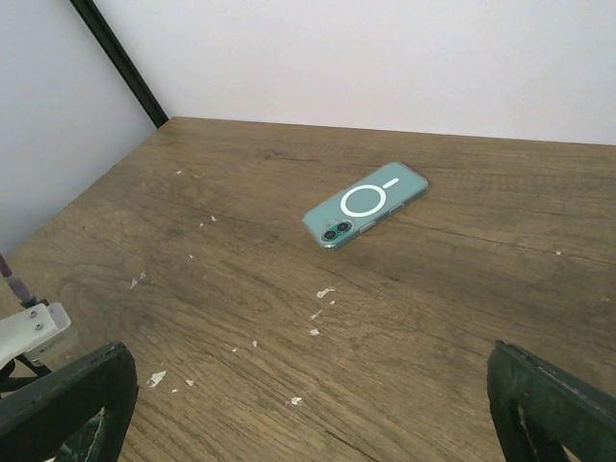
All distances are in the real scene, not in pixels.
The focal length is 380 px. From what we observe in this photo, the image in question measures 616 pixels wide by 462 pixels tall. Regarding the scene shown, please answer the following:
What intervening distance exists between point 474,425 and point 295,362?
0.158m

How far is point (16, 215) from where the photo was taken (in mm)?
730

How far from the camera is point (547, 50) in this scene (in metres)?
0.380

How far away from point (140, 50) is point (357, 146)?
0.529 m

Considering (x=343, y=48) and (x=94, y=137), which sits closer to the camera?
(x=343, y=48)

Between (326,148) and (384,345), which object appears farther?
(326,148)

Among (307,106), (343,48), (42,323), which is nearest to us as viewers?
(42,323)

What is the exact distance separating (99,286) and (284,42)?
444 mm

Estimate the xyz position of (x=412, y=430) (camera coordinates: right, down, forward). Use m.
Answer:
(0.081, 0.153, 0.284)

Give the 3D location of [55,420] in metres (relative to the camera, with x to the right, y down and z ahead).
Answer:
(-0.044, 0.033, 0.066)

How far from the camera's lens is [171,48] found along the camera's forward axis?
708 millimetres

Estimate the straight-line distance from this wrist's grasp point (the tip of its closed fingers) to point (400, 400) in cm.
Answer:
24.3

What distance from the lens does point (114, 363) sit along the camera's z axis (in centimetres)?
8.4

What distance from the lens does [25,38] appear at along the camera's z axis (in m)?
0.685

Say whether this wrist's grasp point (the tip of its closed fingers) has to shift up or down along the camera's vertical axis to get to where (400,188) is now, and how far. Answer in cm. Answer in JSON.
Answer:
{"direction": "up", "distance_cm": 8.6}

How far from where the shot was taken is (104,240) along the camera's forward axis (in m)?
0.610

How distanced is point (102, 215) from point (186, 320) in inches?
13.90

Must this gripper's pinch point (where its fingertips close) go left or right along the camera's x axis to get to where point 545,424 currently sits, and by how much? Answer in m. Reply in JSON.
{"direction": "right", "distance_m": 0.045}

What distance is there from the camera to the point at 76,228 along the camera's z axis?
66.8 centimetres

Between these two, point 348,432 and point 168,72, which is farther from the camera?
point 168,72

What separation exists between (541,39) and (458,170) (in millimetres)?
155

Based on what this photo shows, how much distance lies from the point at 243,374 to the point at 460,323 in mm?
207

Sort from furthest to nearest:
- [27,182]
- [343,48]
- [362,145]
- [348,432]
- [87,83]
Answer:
1. [87,83]
2. [27,182]
3. [362,145]
4. [343,48]
5. [348,432]

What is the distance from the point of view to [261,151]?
2.105ft

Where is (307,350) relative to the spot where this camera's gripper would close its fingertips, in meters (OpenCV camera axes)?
(0.000, 0.080, 0.264)

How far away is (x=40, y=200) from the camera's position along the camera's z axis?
75.8cm

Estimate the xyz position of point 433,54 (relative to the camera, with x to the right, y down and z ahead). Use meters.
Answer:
(0.153, -0.211, 0.446)
